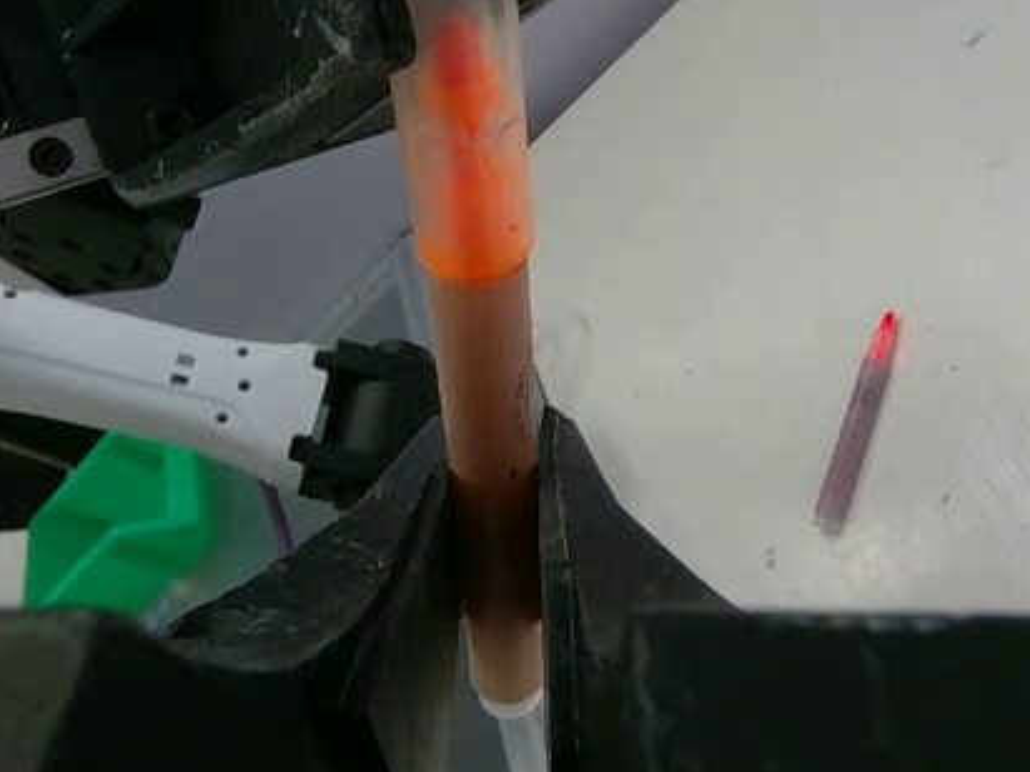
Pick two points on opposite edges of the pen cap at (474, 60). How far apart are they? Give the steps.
True size ≈ 1.1 cm
Opposite edges: (396, 73), (520, 54)
Size in pixels = sqrt((520 - 396)^2 + (73 - 54)^2) = 125 px
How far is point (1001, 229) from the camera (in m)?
0.444
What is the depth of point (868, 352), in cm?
45.8
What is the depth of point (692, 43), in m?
0.657
